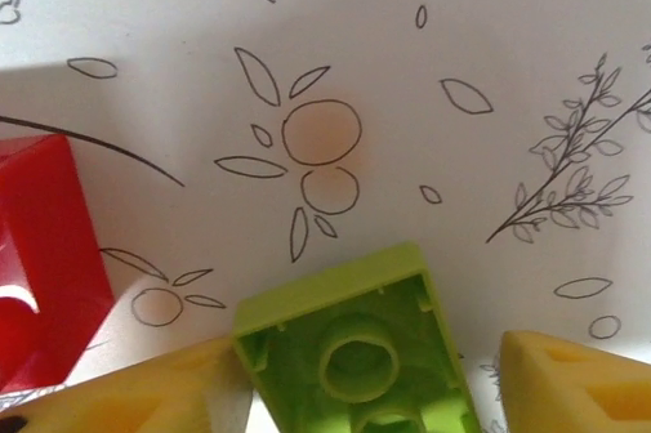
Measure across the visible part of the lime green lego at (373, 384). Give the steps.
Real size: about 3.3 cm
Edges: (272, 420), (457, 355)
Size in the image = sqrt((457 - 272)^2 + (420 - 355)^2) = 196 px
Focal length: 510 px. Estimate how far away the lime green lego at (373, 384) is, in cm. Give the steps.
Distance = focal length * real size / size in the image = 510 * 3.3 / 196 = 8.6 cm
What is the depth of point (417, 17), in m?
0.078
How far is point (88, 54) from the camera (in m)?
0.074
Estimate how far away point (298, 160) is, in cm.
8.3
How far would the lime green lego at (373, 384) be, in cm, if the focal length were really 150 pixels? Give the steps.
Distance = focal length * real size / size in the image = 150 * 3.3 / 196 = 2.5 cm
